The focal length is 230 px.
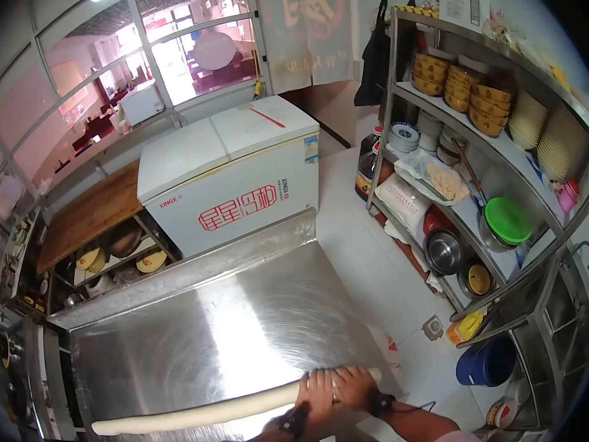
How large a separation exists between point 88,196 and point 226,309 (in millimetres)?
1295

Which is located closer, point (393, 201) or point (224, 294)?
point (224, 294)

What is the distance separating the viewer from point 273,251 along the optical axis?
729mm

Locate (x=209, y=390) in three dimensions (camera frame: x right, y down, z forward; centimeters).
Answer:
(-23.3, 48.5, 48.0)

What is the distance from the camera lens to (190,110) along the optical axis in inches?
54.77

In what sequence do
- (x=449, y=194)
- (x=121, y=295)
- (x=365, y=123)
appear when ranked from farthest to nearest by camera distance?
(x=365, y=123) → (x=449, y=194) → (x=121, y=295)

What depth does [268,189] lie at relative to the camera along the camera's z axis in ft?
4.593

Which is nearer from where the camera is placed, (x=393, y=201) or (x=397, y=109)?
(x=397, y=109)

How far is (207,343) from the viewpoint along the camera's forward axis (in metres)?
0.565

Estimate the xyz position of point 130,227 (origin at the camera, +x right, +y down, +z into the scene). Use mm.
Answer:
(-1125, 39, 1266)

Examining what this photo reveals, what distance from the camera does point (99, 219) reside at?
38.11 inches

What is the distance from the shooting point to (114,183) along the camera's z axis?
117.1cm

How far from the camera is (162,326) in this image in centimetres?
59.3

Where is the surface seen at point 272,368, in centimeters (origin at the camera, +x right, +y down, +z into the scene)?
(-5.2, 40.4, 52.2)

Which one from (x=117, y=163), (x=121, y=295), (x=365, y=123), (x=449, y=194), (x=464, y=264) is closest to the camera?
(x=121, y=295)

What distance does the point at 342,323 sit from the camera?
23.49 inches

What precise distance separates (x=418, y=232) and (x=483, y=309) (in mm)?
750

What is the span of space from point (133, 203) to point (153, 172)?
14.79 inches

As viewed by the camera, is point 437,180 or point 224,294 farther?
point 437,180

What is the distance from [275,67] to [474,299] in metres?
2.167

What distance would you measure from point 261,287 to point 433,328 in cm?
131.2

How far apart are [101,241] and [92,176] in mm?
497

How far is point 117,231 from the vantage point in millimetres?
1246
